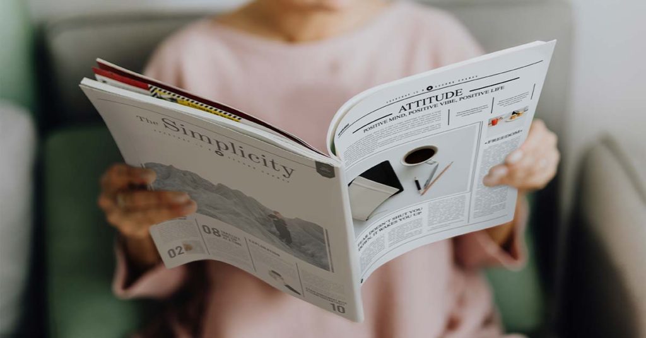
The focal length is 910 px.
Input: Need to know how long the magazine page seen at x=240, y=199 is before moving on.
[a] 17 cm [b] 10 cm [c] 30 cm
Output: c
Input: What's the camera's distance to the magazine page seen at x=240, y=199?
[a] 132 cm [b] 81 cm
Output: b
